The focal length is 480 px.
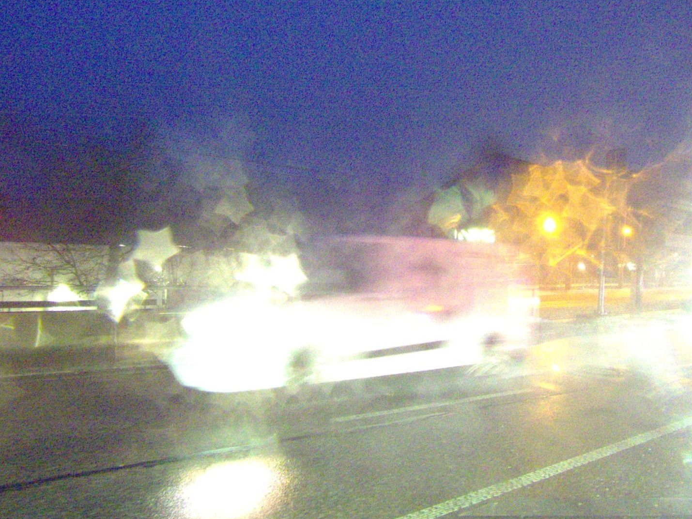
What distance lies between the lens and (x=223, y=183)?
30818mm

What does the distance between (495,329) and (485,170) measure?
20.1m

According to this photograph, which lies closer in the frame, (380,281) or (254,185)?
(380,281)

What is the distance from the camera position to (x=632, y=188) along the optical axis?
19247mm

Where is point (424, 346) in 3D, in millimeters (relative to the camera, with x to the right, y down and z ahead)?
(1000, 1068, 6057)

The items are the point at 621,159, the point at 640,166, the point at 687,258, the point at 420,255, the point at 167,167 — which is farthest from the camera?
the point at 687,258

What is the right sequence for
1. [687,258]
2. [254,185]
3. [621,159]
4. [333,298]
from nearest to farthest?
[333,298] → [621,159] → [254,185] → [687,258]

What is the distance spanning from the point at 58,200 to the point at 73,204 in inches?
270

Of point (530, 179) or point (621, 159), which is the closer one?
point (621, 159)

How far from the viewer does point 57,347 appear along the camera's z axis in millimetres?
6761

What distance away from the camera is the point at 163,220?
27.3m

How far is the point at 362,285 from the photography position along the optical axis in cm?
573

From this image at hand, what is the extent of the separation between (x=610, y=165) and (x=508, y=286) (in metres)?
9.37

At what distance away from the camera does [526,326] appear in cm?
706

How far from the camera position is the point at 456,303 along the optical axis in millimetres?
6383

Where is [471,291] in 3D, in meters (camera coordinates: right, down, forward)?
(1.72, 0.42, 6.51)

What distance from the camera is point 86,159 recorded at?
1019 inches

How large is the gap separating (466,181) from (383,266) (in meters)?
22.1

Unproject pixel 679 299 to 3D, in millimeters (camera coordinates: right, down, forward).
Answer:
(12693, 1480, 18161)

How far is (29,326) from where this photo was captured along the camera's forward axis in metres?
6.62

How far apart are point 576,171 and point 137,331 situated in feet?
65.1

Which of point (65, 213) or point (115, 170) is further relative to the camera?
point (115, 170)

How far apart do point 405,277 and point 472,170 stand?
2098 centimetres
